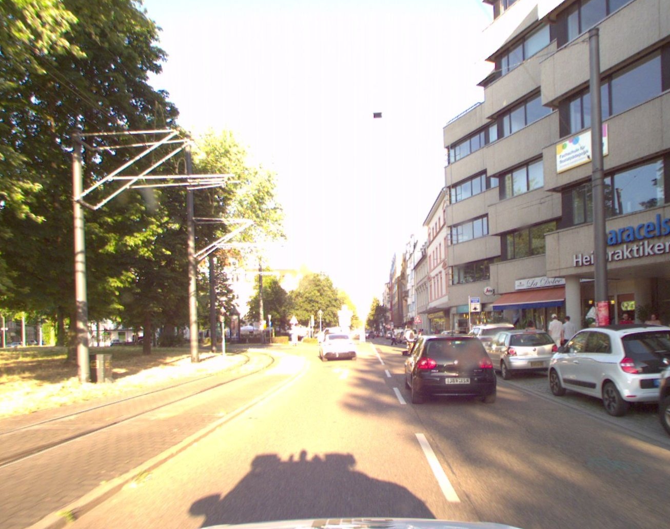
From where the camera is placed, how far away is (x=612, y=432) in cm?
702

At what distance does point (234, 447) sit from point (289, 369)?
1318 cm

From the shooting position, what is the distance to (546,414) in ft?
28.0

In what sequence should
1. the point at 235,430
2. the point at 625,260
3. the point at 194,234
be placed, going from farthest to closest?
the point at 194,234 > the point at 625,260 > the point at 235,430

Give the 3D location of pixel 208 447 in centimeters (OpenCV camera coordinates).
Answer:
(-173, 248, 661)

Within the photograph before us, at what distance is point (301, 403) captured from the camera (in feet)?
35.0

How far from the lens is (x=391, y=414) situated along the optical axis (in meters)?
8.78

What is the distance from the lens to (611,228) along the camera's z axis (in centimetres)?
1972

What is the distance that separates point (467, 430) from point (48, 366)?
707 inches

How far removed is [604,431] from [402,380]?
8139 mm

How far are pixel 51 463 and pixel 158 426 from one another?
7.38ft

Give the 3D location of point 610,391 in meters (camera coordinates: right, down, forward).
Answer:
(4.90, 2.25, 8.51)

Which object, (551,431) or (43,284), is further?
(43,284)

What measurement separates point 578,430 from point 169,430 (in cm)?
629

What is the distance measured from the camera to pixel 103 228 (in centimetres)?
1900

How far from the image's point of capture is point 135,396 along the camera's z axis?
1241cm

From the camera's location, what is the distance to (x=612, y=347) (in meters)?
8.70

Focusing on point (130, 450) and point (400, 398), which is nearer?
point (130, 450)

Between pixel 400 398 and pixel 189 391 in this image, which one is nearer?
pixel 400 398

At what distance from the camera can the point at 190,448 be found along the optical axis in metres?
6.69

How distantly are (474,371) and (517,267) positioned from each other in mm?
23284

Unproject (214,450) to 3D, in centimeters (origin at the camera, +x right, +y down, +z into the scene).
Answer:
(-158, 243, 633)

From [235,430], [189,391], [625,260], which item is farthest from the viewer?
[625,260]
